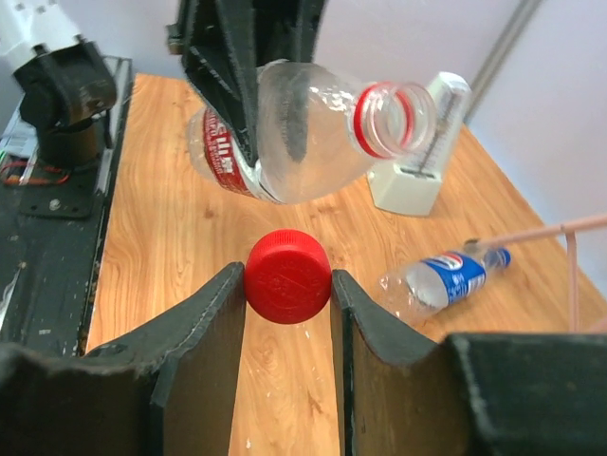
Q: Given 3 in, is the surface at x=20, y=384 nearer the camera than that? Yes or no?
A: Yes.
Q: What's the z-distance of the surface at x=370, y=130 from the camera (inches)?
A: Around 6.1 in.
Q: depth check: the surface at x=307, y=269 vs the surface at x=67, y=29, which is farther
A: The surface at x=67, y=29.
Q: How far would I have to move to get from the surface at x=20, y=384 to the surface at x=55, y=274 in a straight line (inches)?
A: Around 16.8 in.
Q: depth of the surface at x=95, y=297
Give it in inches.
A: Around 15.7 in.
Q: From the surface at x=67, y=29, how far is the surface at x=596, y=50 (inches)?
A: Around 30.9 in.
